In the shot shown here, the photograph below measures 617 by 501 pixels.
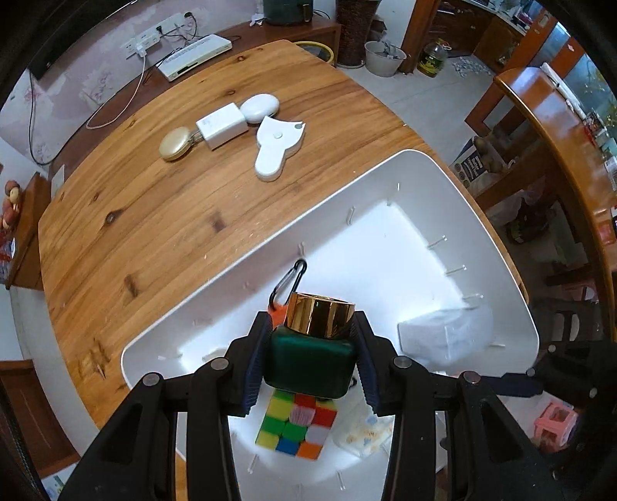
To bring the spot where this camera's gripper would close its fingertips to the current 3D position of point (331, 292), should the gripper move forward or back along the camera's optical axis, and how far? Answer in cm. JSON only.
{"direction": "forward", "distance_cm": 9.7}

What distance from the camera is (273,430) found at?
5.92 inches

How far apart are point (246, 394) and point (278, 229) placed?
0.621 feet

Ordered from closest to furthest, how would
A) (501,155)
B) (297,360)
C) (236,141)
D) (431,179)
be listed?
(297,360) < (431,179) < (236,141) < (501,155)

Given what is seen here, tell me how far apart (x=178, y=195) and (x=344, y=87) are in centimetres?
28.3

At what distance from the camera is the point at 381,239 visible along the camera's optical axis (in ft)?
0.786

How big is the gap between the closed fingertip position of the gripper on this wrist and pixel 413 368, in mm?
71

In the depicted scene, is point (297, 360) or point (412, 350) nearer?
point (297, 360)

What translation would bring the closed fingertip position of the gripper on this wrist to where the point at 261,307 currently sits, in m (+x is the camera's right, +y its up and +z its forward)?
(-0.046, -0.013, 0.092)

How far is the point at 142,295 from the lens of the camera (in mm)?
222

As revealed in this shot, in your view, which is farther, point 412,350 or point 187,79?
point 187,79

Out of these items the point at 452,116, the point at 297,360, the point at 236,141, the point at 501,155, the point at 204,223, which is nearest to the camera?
the point at 297,360

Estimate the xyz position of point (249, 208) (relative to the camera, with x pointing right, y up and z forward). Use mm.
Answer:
(-65, 53, 245)

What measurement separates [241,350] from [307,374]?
3.0 cm

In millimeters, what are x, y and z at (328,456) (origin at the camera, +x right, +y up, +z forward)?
(20, -215, 189)

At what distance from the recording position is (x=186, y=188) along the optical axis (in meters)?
0.249

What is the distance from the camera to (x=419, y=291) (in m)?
0.229

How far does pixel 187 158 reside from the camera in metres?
0.258

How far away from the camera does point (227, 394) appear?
6.6cm

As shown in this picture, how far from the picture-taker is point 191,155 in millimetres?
259

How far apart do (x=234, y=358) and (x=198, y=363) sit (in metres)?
0.168

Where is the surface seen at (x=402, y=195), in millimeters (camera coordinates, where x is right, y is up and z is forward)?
(96, 64, 225)

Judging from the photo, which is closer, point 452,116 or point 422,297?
point 422,297

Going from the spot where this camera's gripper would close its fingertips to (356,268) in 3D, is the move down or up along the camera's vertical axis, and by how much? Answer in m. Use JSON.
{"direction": "up", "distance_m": 0.024}

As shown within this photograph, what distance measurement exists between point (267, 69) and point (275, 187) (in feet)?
0.798

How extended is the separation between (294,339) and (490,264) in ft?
0.611

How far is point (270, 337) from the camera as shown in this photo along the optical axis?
97 millimetres
